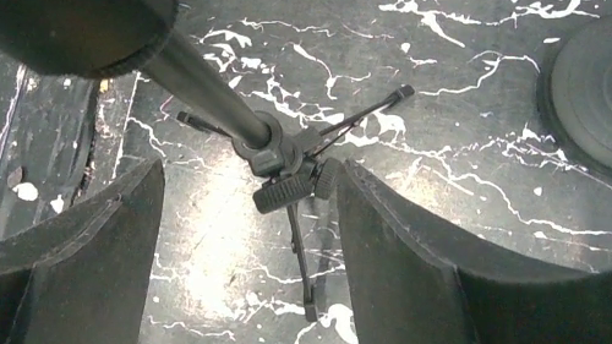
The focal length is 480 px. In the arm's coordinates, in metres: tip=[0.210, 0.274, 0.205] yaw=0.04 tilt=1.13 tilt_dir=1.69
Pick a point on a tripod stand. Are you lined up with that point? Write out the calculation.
Tripod stand: at (271, 153)
Where the gripper would land if lowered straight down: (248, 170)
Offset right in the image ~ 0.004 m
Offset up in the image ~ 0.009 m
Image right, in the arm's axes = (cos(yaw), sin(yaw)) = (cos(0.04), sin(0.04)) = (0.999, 0.040)
Image up, in the arm's axes = (-sin(yaw), cos(yaw)) = (-0.040, 0.999)
Move = offset right * image right + offset up * image up = 0.004 * (0.999, 0.040) + 0.009 * (-0.040, 0.999) = (0.004, 0.009) m
Goal = tip + move = (0.210, 0.274) + (0.004, 0.009) = (0.214, 0.283) m
Length of the move = sqrt(0.004**2 + 0.009**2) = 0.010 m
Lined up (within 0.02 m)? 0.010 < 0.02, so yes
